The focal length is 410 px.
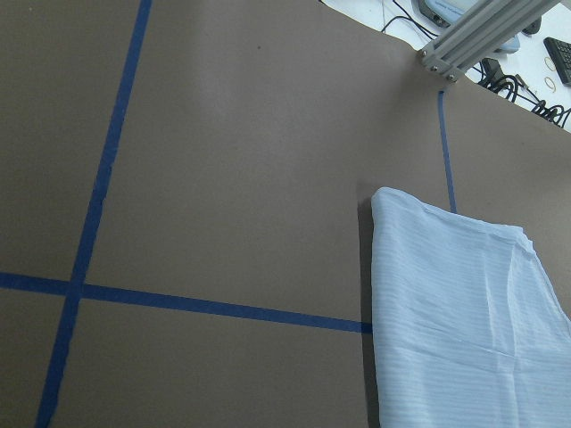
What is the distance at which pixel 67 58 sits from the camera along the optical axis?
13.44 inches

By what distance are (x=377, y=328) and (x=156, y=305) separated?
20.5 cm

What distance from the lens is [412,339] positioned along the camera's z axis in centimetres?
40.9

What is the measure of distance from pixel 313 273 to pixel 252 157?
4.88 inches

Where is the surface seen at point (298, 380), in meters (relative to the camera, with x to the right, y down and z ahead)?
(0.010, 0.135, 0.343)

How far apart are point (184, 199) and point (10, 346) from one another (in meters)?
0.158

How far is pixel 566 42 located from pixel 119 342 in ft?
4.308

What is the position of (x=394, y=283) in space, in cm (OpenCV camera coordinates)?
(11.2, 6.8, 42.6)

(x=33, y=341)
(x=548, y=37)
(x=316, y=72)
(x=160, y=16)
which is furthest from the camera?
(x=548, y=37)

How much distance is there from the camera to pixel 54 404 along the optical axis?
0.851ft

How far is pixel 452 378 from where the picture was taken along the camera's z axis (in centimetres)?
41.9

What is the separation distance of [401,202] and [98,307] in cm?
32.6

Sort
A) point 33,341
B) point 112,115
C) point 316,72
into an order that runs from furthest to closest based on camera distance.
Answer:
1. point 316,72
2. point 112,115
3. point 33,341

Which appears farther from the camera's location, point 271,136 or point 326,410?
point 271,136

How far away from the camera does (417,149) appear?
1.719 ft

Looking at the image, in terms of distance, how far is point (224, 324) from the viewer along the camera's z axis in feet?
1.078

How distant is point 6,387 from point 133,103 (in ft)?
0.757

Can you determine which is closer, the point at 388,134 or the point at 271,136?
the point at 271,136

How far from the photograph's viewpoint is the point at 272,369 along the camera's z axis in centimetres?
33.5

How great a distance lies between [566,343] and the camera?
0.530 metres

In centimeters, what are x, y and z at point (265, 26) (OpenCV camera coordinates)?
(-2.3, -21.5, 46.8)

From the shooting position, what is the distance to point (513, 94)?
2.676 feet
